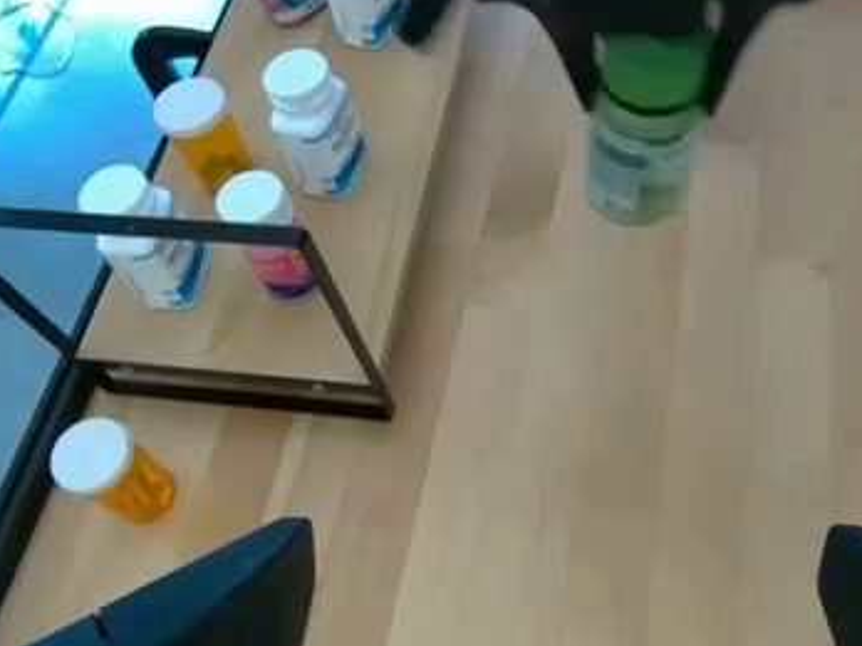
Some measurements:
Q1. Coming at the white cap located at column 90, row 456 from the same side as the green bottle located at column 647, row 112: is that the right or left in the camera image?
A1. Right

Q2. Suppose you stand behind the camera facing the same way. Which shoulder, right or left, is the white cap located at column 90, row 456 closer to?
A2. Left

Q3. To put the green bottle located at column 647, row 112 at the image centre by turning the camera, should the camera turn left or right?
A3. Right

